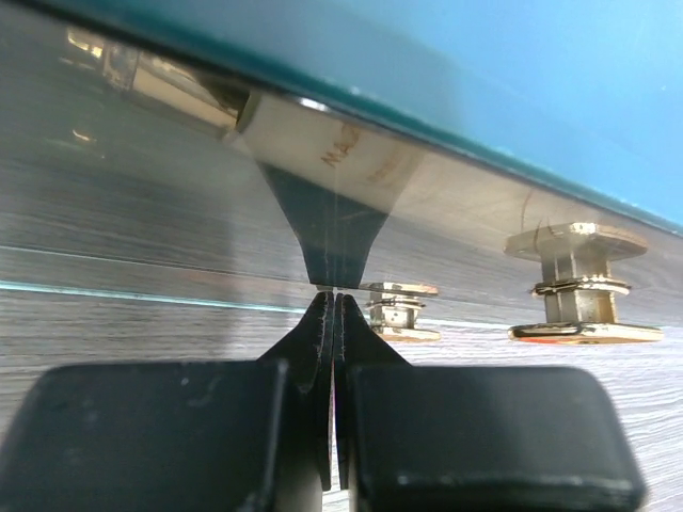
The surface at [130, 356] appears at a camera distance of 16 cm.
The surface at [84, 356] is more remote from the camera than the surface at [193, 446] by 12 cm.
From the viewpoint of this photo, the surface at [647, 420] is 35 cm away.
